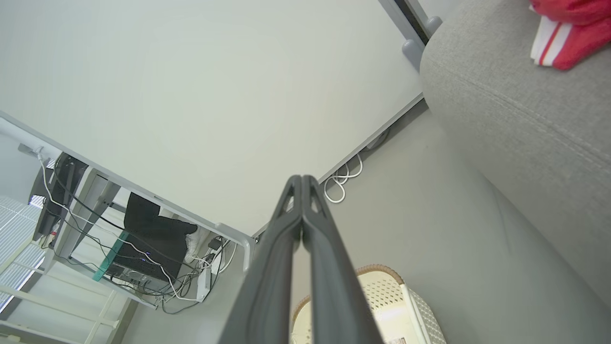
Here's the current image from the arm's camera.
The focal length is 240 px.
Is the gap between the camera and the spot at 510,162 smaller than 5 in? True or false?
False.
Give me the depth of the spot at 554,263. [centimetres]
36.4 cm.
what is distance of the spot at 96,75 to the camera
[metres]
0.627 m.
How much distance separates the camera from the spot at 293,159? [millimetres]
844 mm.
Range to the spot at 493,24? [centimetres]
26.2 cm.
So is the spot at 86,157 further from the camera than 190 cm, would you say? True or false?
False.
